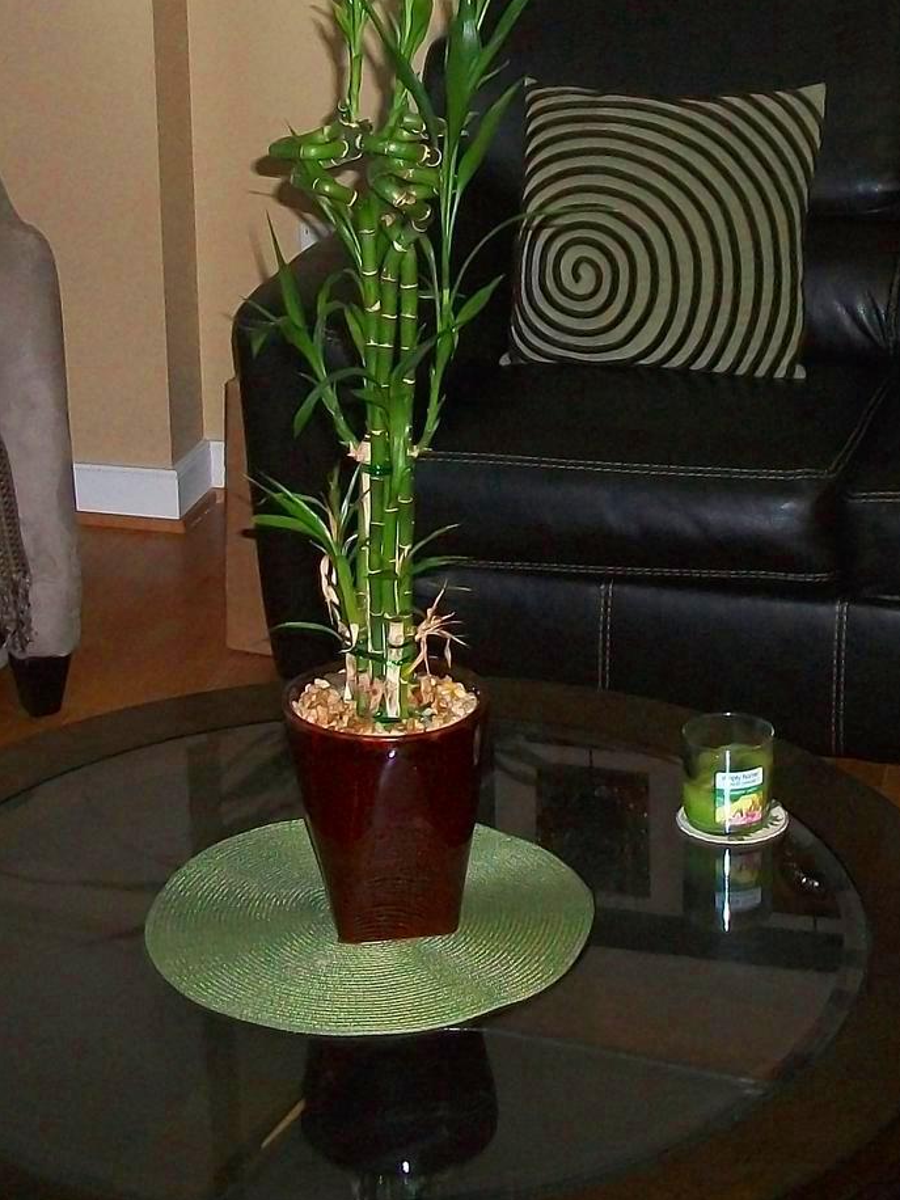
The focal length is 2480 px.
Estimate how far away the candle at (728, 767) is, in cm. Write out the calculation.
Edge pixels: (728, 712), (728, 838)
Real size ≈ 11.0 cm
Size in the image = 838 - 712 = 126 px
Distance from the camera = focal length · real size / size in the image = 2480 · 11.0 / 126 = 216.5 cm
